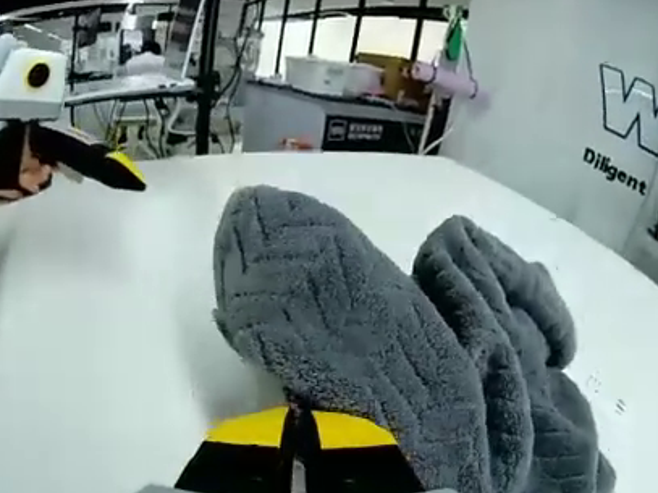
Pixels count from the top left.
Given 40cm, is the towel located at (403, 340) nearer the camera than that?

yes

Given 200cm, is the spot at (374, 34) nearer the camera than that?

no

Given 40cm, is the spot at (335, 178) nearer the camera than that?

no

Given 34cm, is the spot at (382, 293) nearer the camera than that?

yes

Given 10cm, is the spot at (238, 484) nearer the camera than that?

yes

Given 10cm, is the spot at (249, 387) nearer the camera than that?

no

